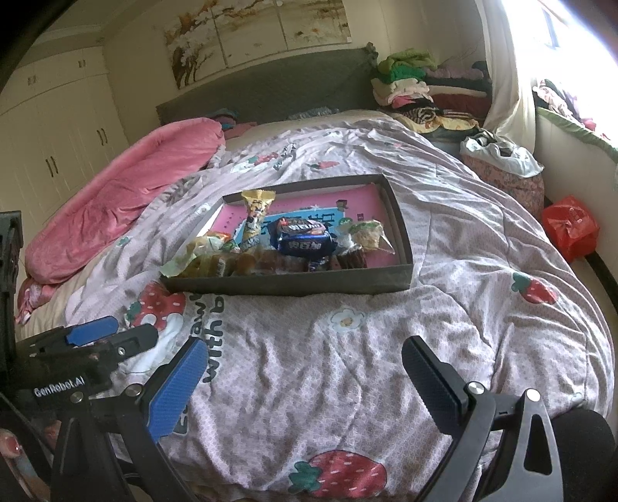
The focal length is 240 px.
the pink blanket at [115, 192] or point [330, 214] farther away	The pink blanket at [115, 192]
lens-to-dark shallow tray at [293, 284] distance	232 millimeters
d(the dark shallow tray at [293, 284], the pink blanket at [115, 192])	759 millimeters
Euclidean distance point [210, 418] to point [409, 172]	498 millimeters
point [469, 104] depth value	1043 millimeters
